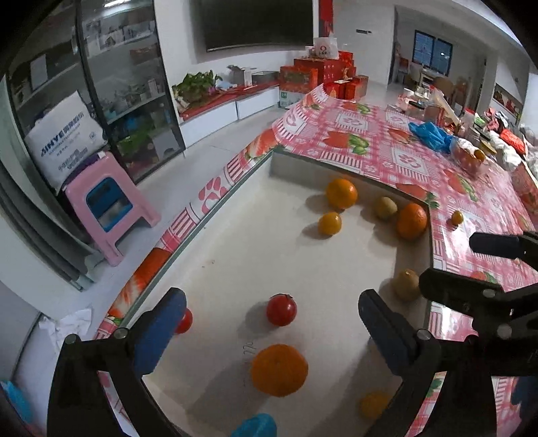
Considering only the kiwi and the tomato at (281, 310), is the kiwi in the background or the foreground?
Answer: the background
Rotating the image by a full turn, which half holds the kiwi, left or right?
Answer: right
Tap the tomato at (281, 310) on its right side, camera view. Does the tomato at (281, 310) end up closer or farther, relative to the kiwi?
Answer: farther
Scanning this photo from top to bottom, which of the tomato at (281, 310) or the kiwi do you reach last?
Answer: the tomato
